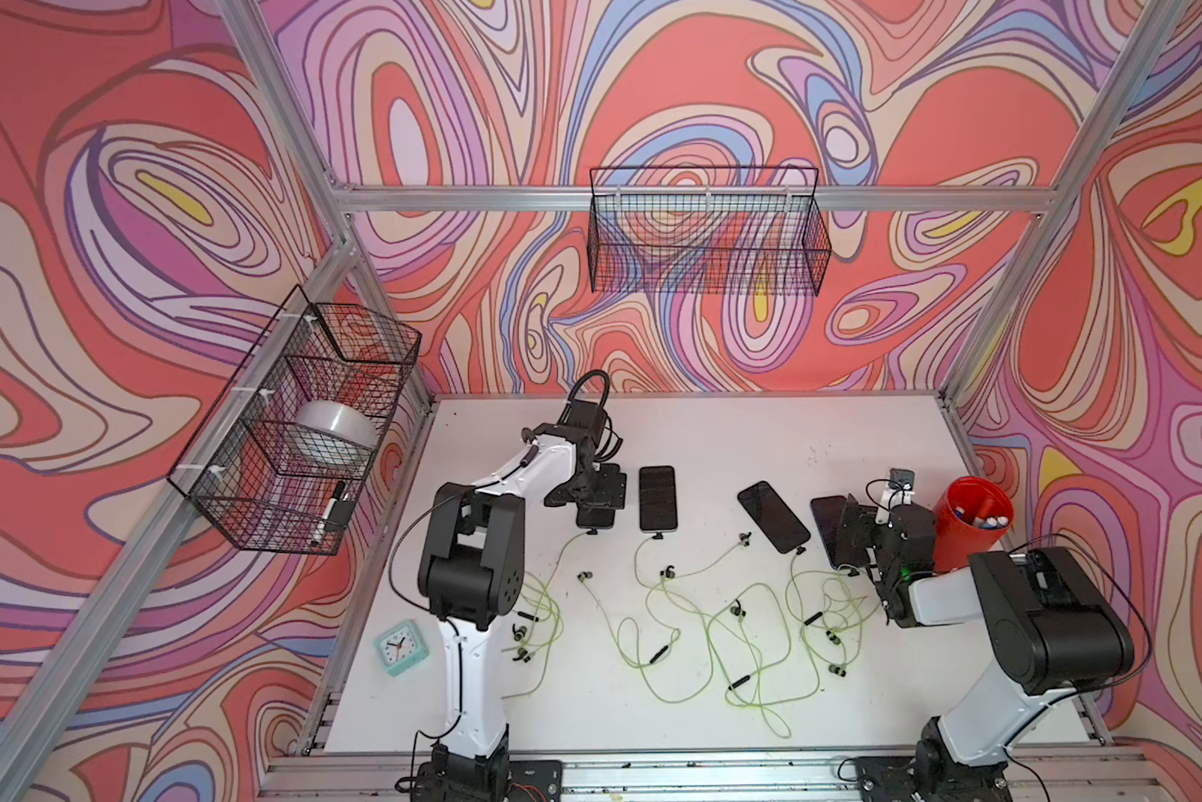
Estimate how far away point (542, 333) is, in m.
1.147
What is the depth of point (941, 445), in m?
1.153
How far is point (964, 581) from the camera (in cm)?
61.2
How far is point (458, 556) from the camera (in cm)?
57.3
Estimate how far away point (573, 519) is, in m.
1.025
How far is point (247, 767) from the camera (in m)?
0.741
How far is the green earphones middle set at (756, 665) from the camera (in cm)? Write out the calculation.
Physical size ≈ 12.1 cm
Edges: (720, 675), (793, 655)
Apparent size = √((793 - 720)² + (675 - 655)²) = 76 px
Focal length ≈ 550 px
Distance = focal length × physical size / apparent size = 550 × 12.1 / 76 = 87.6 cm
